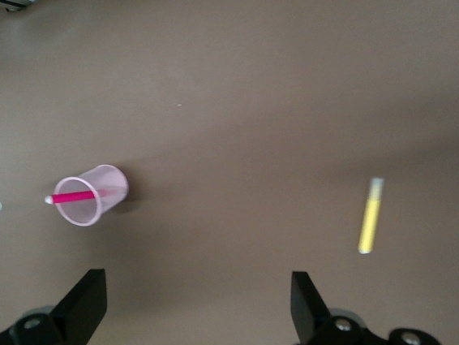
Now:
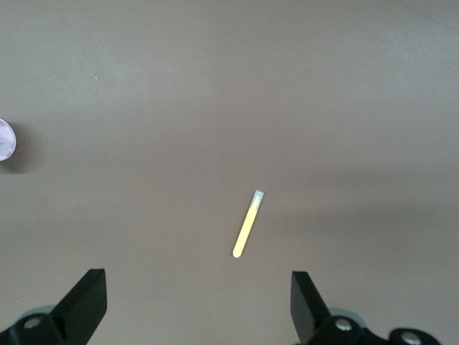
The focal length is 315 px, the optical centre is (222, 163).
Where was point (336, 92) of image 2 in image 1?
[451, 40]
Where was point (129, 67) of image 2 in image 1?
[208, 85]
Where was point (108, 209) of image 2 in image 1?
[221, 227]
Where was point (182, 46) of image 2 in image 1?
[255, 47]
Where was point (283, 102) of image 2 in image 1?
[383, 73]
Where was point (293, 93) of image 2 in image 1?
[394, 59]
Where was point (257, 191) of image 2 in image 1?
[374, 179]
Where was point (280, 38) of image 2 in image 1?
[363, 1]
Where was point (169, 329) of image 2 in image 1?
hidden
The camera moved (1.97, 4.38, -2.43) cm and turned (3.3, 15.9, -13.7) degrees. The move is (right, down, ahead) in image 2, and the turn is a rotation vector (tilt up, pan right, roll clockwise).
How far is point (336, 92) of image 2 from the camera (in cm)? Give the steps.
In image 1: (451, 40)
Lens distortion: small
Without the rotation = (451, 40) rotated by (-3.3, -15.9, 13.7) degrees = (352, 115)
Disparity in y = 115 - 92 = 23 px
Pixels from centre = 115 - 163 = -48 px
Depth = (focal length · move down - pixels from centre · move ahead) / disparity = (315 · 4.38 - (-48) · (-2.43)) / 23 = (1379.7 - 116.64) / 23 = 1263.06 / 23 = 54.9 cm
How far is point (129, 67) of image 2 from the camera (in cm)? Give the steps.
In image 1: (208, 85)
Lens distortion: small
Without the rotation = (208, 85) rotated by (-3.3, -15.9, 13.7) degrees = (136, 89)
Disparity in y = 89 - 67 = 22 px
Pixels from centre = 89 - 163 = -74 px
Depth = (focal length · move down - pixels from centre · move ahead) / disparity = (315 · 4.38 - (-74) · (-2.43)) / 22 = (1379.7 - 179.82) / 22 = 1199.88 / 22 = 54.5 cm
